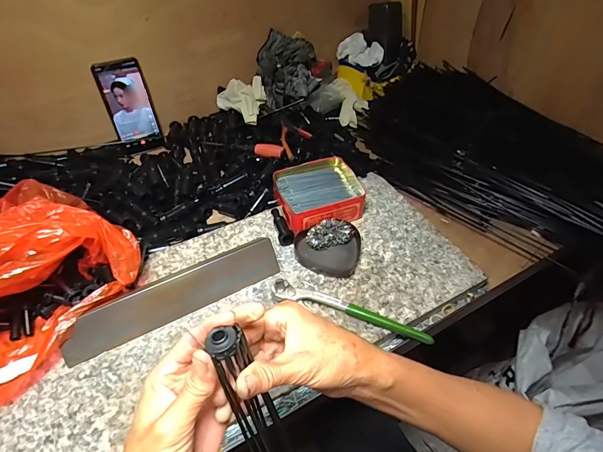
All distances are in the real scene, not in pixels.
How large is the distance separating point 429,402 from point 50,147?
69.8cm

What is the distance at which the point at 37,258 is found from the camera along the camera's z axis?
0.400 m

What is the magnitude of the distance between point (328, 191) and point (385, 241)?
117mm

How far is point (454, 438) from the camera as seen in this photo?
308mm

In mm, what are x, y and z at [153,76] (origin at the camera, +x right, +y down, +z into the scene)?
(-273, -275, 692)

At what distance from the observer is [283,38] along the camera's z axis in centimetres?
73.1

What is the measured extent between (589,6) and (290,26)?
491mm

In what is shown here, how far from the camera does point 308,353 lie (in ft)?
0.853

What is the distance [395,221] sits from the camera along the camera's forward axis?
578 millimetres

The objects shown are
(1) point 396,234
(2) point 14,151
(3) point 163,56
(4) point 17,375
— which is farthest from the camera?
(3) point 163,56

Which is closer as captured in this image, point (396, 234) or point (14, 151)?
point (396, 234)

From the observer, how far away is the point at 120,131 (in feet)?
2.232

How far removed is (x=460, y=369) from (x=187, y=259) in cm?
92.8

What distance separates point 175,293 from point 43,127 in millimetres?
413

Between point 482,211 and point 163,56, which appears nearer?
point 482,211

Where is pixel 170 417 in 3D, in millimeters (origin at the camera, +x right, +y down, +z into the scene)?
(-76, 112, 219)

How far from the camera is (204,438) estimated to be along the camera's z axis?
0.813ft

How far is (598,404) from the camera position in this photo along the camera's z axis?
0.762 metres

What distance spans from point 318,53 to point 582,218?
0.569 meters

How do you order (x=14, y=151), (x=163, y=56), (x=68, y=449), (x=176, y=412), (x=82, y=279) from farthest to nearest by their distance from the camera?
1. (x=163, y=56)
2. (x=14, y=151)
3. (x=82, y=279)
4. (x=68, y=449)
5. (x=176, y=412)

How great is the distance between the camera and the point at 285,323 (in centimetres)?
28.0

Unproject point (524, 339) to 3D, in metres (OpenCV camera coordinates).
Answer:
(0.491, 0.250, 0.825)

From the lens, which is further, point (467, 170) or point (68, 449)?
point (467, 170)
